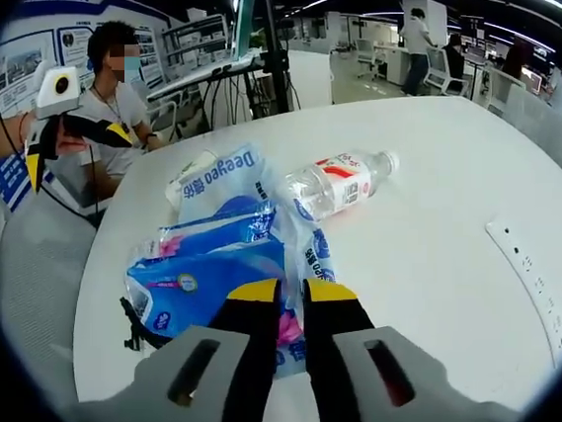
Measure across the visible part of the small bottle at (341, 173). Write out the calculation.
Actual span ≈ 5.5 cm
Edge pixels: (334, 157), (355, 202)
Span in the image = √((355 - 334)² + (202 - 157)²) = 50 px
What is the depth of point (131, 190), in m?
0.336
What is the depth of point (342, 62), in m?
4.084
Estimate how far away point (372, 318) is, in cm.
14.0
